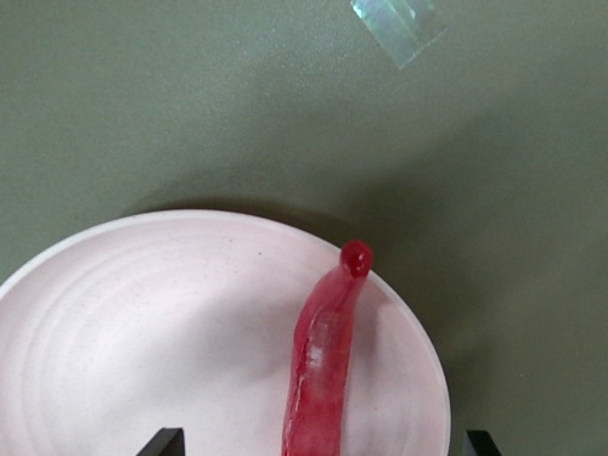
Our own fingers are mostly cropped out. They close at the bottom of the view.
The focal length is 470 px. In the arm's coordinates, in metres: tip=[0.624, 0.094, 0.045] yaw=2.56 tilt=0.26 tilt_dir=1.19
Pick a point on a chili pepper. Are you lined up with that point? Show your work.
Chili pepper: pixel (316, 415)
Going straight down, the gripper lands at: (327, 395)
Gap right in the image ≈ -0.005 m
Gap up in the image ≈ -0.009 m
Image right, in the arm's axes = (cos(yaw), sin(yaw)) = (cos(2.56), sin(2.56)) = (-0.836, 0.549)
Image up, in the arm's axes = (-sin(yaw), cos(yaw)) = (-0.549, -0.836)
Move = gap right · image right + gap up · image up = -0.005 · (-0.836, 0.549) + (-0.009) · (-0.549, -0.836) = (0.009, 0.005) m
Target = tip + move = (0.624, 0.094) + (0.009, 0.005) = (0.633, 0.099) m
Length of the move = √(0.009² + 0.005²) = 0.010 m
Lined up (within 0.02 m)? 0.010 < 0.02, so yes
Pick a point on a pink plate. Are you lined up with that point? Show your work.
Pink plate: pixel (122, 354)
Going straight down, the gripper lands at: (327, 395)
Gap right in the image ≈ -0.087 m
Gap up in the image ≈ 0.012 m
Image right, in the arm's axes = (cos(yaw), sin(yaw)) = (cos(2.56), sin(2.56)) = (-0.836, 0.549)
Image up, in the arm's axes = (-sin(yaw), cos(yaw)) = (-0.549, -0.836)
Move = gap right · image right + gap up · image up = -0.087 · (-0.836, 0.549) + 0.012 · (-0.549, -0.836) = (0.066, -0.058) m
Target = tip + move = (0.624, 0.094) + (0.066, -0.058) = (0.690, 0.036) m
Length of the move = √(0.066² + (-0.058)²) = 0.088 m
Lined up (within 0.02 m)? 0.088 ≥ 0.02, so no
